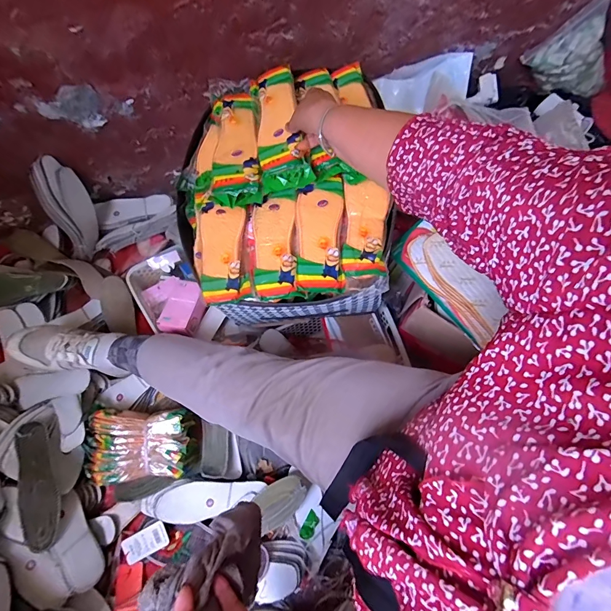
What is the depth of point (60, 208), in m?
0.791
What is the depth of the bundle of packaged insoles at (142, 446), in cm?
70.5
